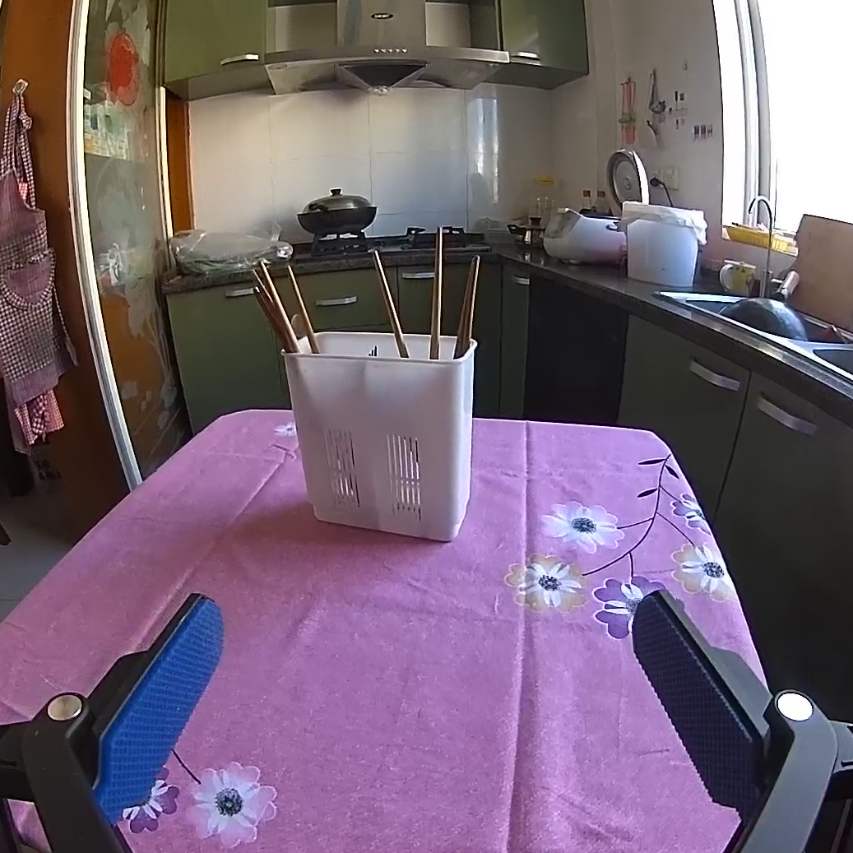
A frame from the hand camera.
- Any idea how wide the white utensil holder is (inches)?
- 5.5in
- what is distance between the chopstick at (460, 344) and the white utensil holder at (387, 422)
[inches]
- 3.2in
